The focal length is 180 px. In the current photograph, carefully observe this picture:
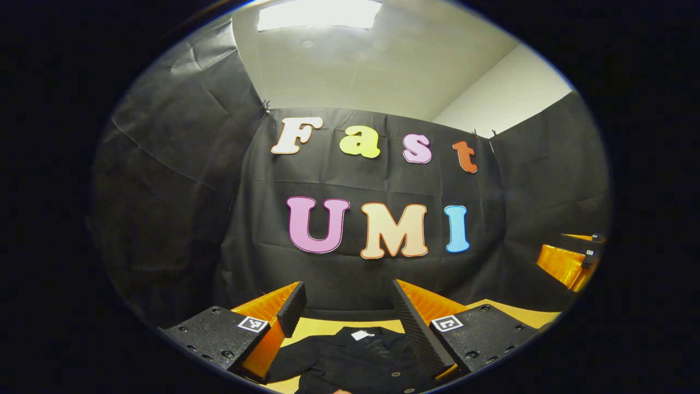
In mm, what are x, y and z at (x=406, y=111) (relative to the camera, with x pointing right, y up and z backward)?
(875, 1541, -2282)

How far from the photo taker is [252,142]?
930mm

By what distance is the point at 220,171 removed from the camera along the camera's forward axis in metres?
0.662

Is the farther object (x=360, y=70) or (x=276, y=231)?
(x=360, y=70)

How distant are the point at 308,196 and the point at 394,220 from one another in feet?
1.426

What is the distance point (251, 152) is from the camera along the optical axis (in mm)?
917

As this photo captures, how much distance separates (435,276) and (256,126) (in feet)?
4.856

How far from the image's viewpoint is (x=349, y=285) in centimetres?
72.9

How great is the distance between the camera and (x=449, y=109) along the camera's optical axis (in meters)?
1.946

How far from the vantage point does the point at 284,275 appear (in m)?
0.735

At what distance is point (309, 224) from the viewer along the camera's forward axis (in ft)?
2.621

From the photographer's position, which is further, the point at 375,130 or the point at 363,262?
the point at 375,130

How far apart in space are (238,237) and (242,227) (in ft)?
0.216

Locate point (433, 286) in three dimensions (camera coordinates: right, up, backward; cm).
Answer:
(44.4, -52.0, -73.1)

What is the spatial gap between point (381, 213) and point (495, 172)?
955 mm

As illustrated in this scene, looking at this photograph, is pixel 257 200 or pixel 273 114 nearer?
pixel 257 200

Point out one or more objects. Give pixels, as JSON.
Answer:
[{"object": "black garment", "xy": [350, 361]}]

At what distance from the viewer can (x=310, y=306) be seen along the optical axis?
27.11 inches
